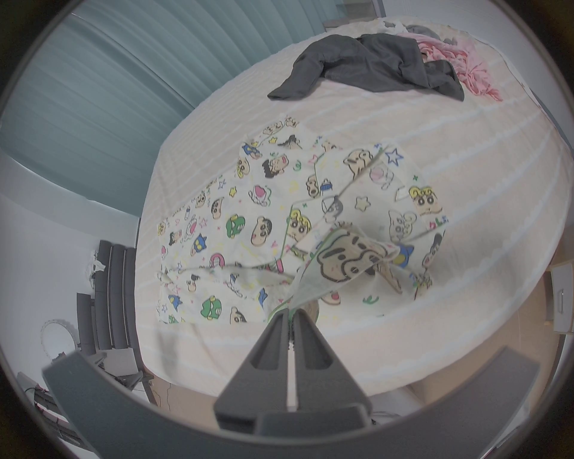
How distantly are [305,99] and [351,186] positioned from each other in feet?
0.975

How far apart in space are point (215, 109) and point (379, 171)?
2.631 feet

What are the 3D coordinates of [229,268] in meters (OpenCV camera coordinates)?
(-0.096, 0.067, 0.248)

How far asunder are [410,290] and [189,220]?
0.470 metres

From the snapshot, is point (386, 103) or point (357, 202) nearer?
point (357, 202)

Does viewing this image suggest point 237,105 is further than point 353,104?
Yes

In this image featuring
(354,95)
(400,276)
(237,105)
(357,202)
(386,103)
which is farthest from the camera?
(237,105)

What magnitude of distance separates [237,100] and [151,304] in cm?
83.2

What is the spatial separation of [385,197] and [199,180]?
46.8 centimetres

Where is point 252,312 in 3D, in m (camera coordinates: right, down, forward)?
(-0.051, 0.125, 0.214)

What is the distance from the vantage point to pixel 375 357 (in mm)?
140

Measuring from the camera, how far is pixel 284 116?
1.032 feet

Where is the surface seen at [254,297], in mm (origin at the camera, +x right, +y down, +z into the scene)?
(-47, 102, 219)

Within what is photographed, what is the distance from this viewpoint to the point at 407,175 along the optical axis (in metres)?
0.173

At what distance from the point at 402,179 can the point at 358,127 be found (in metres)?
0.135

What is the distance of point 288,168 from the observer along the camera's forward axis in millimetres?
269

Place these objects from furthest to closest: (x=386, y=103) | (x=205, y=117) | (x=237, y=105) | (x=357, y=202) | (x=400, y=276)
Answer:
(x=205, y=117), (x=237, y=105), (x=386, y=103), (x=357, y=202), (x=400, y=276)

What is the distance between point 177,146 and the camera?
2.162 ft

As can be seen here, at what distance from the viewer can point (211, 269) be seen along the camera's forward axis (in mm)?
272

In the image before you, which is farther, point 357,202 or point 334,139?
point 334,139

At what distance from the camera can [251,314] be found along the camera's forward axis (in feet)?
0.699

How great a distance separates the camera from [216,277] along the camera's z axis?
26.0 cm

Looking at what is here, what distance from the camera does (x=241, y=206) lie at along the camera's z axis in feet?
0.973
